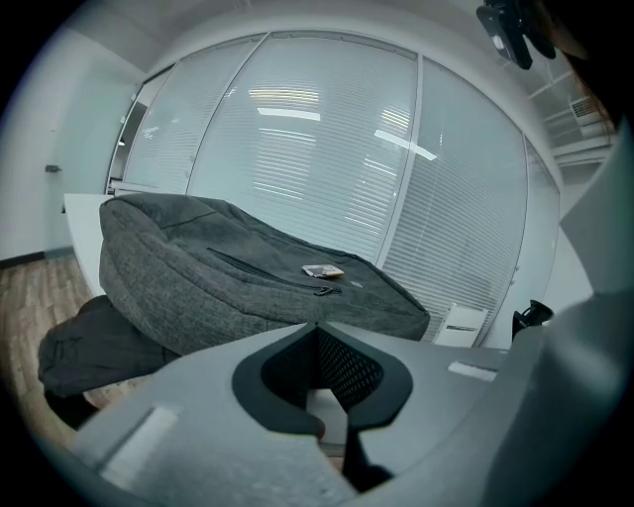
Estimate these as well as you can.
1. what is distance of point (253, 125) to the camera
60.1 cm.
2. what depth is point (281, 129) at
60.0 cm.
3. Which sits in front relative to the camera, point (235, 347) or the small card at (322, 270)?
Point (235, 347).
